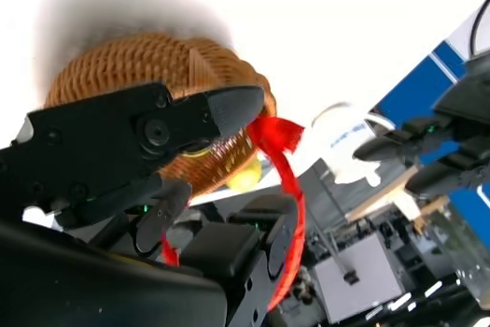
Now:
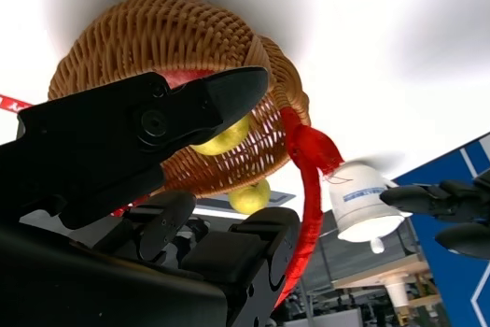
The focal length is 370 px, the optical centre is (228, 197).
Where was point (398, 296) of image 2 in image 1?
[409, 209]
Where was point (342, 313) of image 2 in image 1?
[363, 241]
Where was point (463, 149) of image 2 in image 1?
[432, 53]
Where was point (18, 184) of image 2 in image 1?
on the gripper
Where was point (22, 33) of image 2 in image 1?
out of view
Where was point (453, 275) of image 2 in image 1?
hidden
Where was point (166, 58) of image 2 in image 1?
hidden
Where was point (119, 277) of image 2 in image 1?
on the gripper
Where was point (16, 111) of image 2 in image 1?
hidden
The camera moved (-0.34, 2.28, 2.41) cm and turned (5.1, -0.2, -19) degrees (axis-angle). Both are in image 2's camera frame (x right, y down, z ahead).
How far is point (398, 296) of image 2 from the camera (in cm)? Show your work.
Same point in image 1: (409, 209)
Lens distortion: small
Without the rotation = (409, 209) rotated by (-5.1, 0.2, 19) degrees = (394, 301)
Parallax in y = 301 - 296 = 5 px, too small to triangulate
Depth: about 128.1 cm
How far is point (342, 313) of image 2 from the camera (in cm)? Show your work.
Same point in image 1: (363, 241)
Lens distortion: small
Without the rotation = (363, 241) rotated by (-5.1, 0.2, 19) degrees = (340, 317)
Parallax in y = 317 - 313 = 4 px, too small to triangulate
Depth: about 150.9 cm
